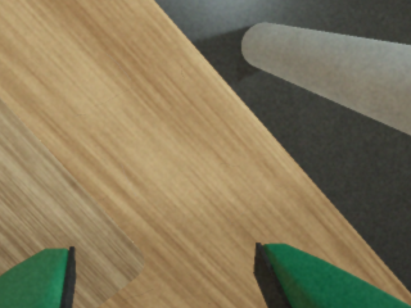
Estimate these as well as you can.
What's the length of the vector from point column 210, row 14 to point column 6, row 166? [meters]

Approx. 0.744 meters

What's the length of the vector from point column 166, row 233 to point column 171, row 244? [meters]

Approx. 0.007 meters

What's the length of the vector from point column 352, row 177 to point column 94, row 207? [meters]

Approx. 0.929 meters

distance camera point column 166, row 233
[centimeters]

Approx. 25.5 centimeters

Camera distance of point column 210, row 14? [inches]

Approx. 35.6 inches

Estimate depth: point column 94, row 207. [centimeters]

Approx. 24.1 centimeters

